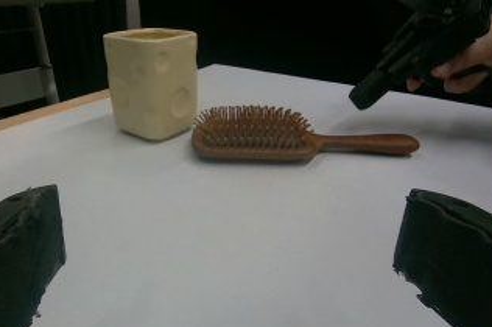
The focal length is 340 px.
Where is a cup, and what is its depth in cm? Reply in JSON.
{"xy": [150, 53], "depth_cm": 33.2}
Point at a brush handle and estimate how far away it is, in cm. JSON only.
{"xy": [397, 144], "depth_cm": 35.6}
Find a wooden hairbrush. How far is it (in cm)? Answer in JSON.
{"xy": [254, 131], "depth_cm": 34.3}
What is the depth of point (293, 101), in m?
0.516
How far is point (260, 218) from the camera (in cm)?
26.9
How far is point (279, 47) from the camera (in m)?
1.194
